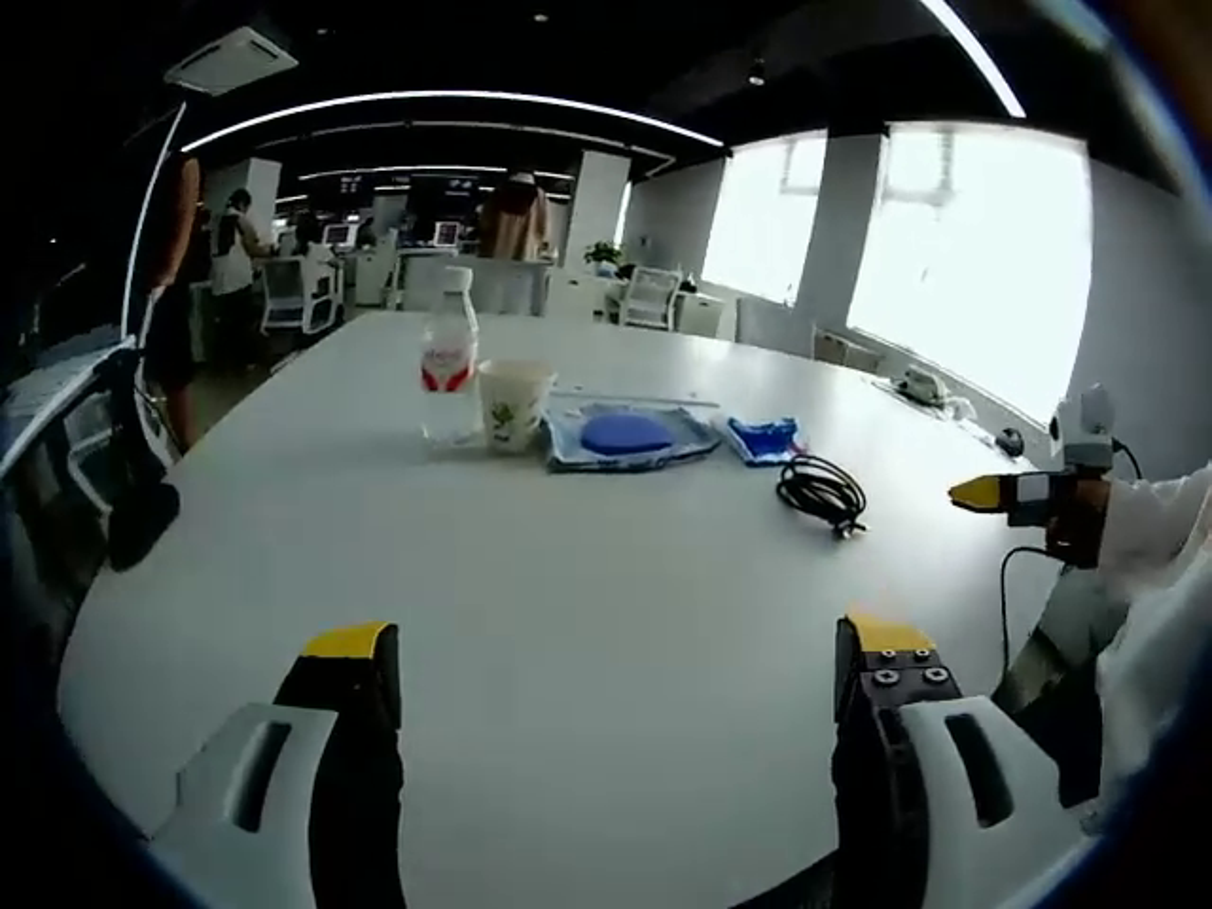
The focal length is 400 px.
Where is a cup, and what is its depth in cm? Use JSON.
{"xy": [516, 387], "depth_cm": 35.6}
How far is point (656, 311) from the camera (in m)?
3.40
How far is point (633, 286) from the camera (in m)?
3.24
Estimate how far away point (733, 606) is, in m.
0.26
